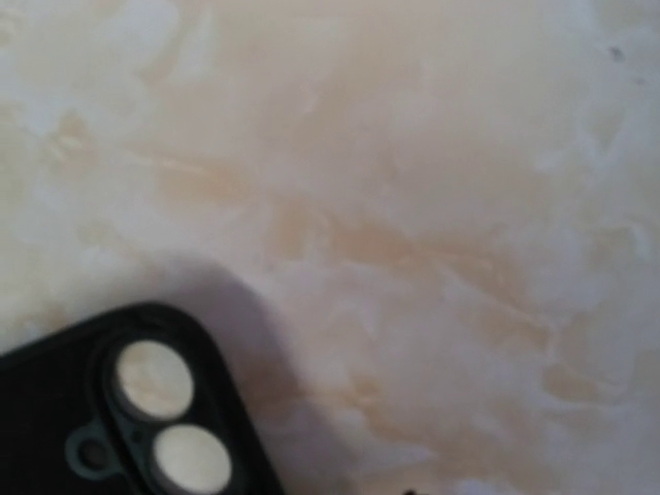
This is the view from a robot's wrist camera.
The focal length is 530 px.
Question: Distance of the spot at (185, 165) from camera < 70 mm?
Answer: Nope

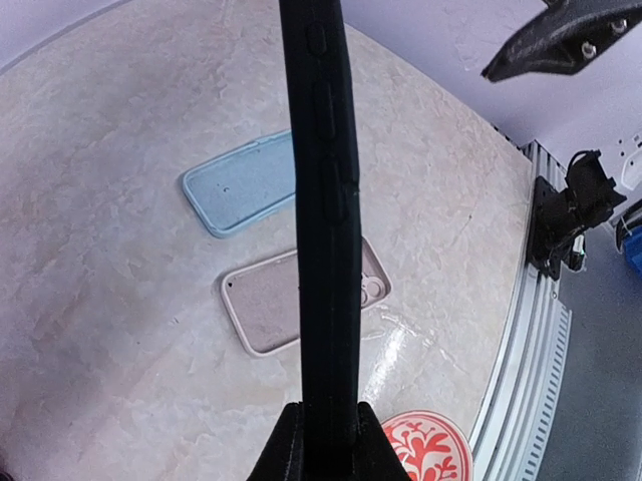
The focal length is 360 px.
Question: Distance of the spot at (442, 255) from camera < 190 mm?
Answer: Nope

